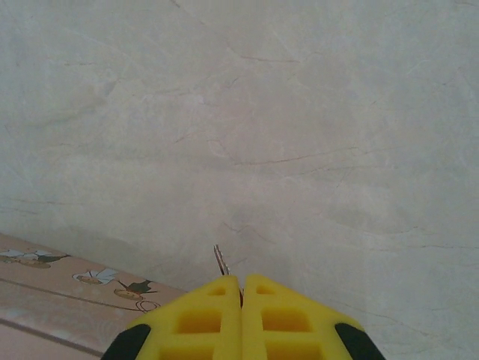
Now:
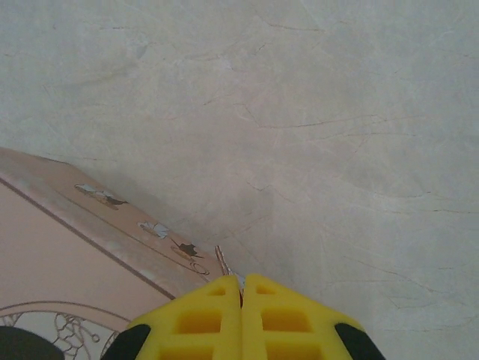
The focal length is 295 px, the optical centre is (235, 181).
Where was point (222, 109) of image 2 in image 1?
[196, 146]
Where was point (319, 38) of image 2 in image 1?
[294, 69]
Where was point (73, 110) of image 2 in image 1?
[37, 151]
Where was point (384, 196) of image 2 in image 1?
[369, 233]
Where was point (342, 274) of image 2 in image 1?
hidden
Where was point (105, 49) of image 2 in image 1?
[72, 86]
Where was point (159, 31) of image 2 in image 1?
[128, 66]
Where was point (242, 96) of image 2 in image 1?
[216, 131]
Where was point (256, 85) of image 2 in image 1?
[230, 120]
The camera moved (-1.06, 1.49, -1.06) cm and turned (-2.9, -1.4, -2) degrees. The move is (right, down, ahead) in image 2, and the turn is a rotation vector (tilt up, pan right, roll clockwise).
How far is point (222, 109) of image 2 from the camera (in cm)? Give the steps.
Match in image 1: (196, 146)
Lens distortion: small
Without the rotation = (196, 146) rotated by (2.9, 1.4, 2) degrees = (205, 130)
Parallax in y = 130 − 109 = 21 px
Pixels from centre = 130 − 181 = -51 px
Depth = (focal length × move down − pixels from centre × move ahead) ÷ parallax = (295 × 1.49 − (-51) × (-1.06)) ÷ 21 = (439.55 − 54.06) ÷ 21 = 385.49 ÷ 21 = 18.4 cm
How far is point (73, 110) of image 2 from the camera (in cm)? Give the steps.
Match in image 1: (37, 151)
Lens distortion: small
Without the rotation = (37, 151) rotated by (2.9, 1.4, 2) degrees = (47, 130)
Parallax in x = 47 − 73 = -26 px
Pixels from centre = 47 − 235 = -188 px
Depth = (focal length × move right − pixels from centre × move ahead) ÷ parallax = (295 × (-1.06) − (-188) × (-1.06)) ÷ (-26) = (-312.7 − 199.28) ÷ (-26) = -511.98 ÷ (-26) = 19.7 cm
